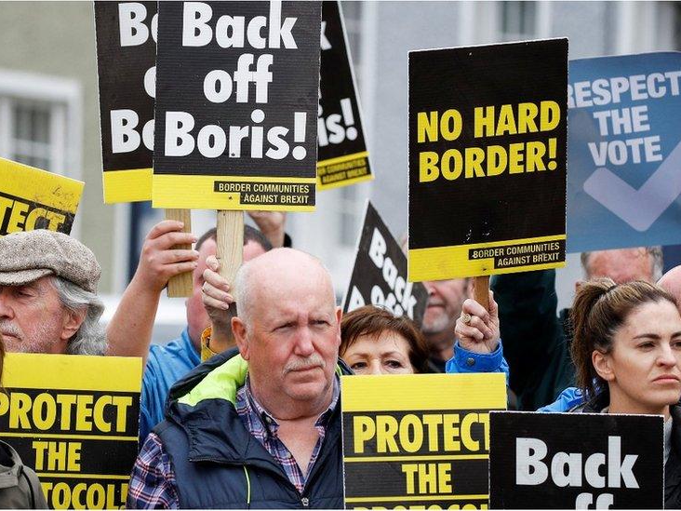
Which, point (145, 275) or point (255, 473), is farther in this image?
point (145, 275)

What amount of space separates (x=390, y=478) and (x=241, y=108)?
1.89 m

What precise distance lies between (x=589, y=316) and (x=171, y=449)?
1.51 meters

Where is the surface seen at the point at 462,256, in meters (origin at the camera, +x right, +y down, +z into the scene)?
(0.39, 0.00, 9.52)

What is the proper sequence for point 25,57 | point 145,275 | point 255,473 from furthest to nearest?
point 25,57 → point 145,275 → point 255,473

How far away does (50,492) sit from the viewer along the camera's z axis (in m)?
9.18

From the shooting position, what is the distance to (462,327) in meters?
9.29

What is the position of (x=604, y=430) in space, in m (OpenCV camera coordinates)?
(0.73, 0.49, 8.37)

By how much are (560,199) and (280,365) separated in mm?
1383

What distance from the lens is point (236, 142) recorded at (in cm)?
1011

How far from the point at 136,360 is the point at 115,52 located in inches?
76.0

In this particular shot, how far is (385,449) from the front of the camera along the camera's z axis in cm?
869

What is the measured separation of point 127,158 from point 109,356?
1.08m

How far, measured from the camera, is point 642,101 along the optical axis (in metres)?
11.9

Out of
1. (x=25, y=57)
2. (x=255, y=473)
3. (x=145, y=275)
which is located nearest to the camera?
(x=255, y=473)

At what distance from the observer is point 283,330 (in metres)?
8.69

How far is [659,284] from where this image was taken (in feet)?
33.0

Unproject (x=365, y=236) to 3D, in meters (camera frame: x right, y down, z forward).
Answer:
(0.10, -0.08, 12.43)

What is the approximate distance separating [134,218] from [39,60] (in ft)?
6.02

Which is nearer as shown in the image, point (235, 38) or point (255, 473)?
point (255, 473)

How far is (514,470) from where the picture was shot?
27.4 ft

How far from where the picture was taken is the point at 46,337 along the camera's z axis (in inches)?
389
